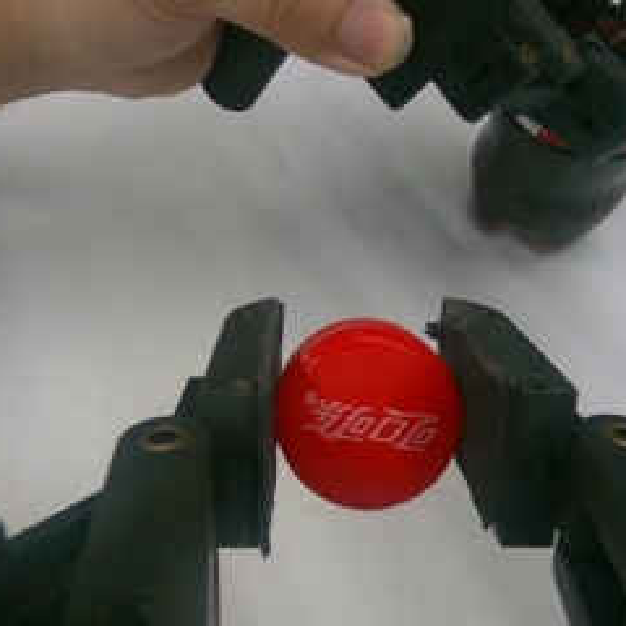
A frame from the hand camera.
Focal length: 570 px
**What is the distance between the camera and the bottle at x=546, y=191 (millimetres)? Answer in a sentence.**
It's roughly 207 millimetres from the lens.

**Tell me how wide the red cap at x=366, y=395 is. Report lengths in millimetres. Tell me briefly.**
roughly 30 millimetres

**Report the depth value at the red cap at x=366, y=395. Report lengths in millimetres. Tell me briefly.**
Roughly 87 millimetres from the viewpoint.

